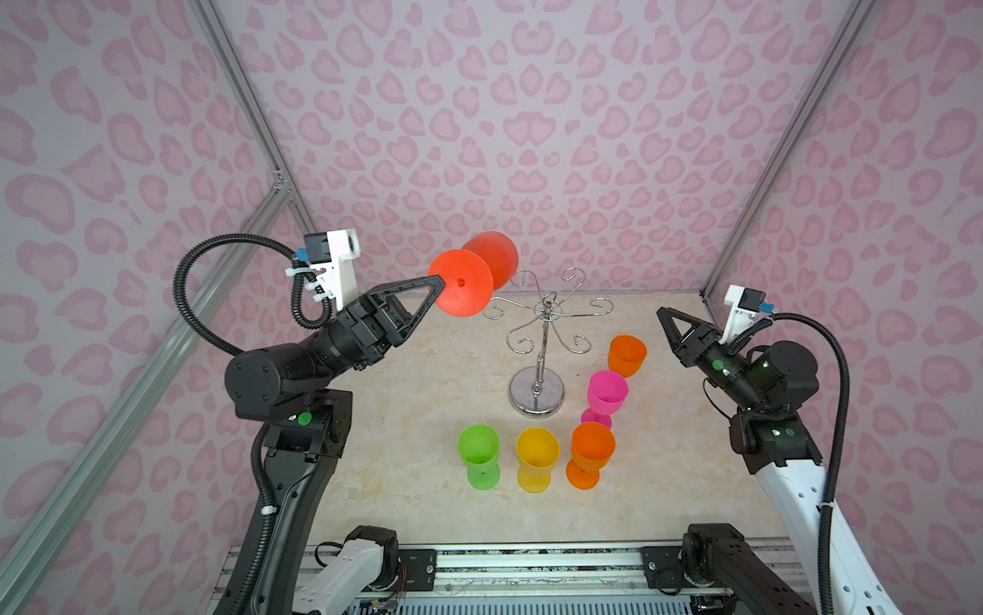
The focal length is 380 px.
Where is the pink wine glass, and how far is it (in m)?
(607, 391), 0.876 m
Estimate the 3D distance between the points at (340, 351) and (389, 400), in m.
0.615
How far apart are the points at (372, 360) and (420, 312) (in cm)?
7.2
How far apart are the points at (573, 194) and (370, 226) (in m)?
0.560
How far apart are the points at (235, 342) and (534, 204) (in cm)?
77.2
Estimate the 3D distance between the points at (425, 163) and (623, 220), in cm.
55.0
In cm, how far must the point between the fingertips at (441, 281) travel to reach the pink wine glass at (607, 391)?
57.8
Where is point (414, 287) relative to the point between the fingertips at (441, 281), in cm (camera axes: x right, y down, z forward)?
-2.8, 0.7, -0.7
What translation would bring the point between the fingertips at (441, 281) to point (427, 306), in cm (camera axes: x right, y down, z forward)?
-1.6, 2.8, -0.1
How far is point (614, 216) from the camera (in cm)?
106.2
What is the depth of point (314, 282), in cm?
41.5
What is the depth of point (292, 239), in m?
1.017
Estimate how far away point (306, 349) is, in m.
0.403
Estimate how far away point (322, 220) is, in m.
1.054
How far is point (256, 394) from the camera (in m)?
0.355
